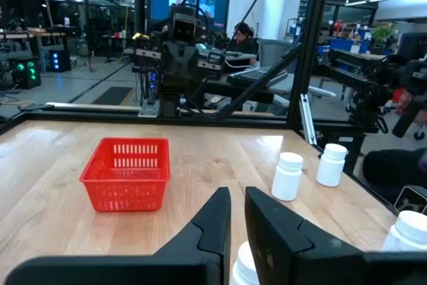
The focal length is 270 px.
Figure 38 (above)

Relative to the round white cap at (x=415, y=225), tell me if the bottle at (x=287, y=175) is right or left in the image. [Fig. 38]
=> Left.
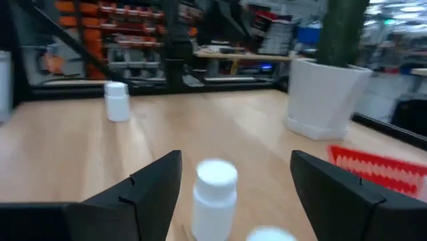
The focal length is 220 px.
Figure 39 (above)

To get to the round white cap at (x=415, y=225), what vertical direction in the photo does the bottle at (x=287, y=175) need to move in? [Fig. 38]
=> Down.
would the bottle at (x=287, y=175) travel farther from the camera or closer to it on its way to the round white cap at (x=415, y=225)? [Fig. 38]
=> Closer.
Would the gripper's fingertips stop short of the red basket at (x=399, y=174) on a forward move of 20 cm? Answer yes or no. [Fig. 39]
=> No.
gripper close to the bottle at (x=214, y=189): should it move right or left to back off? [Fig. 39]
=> Right.
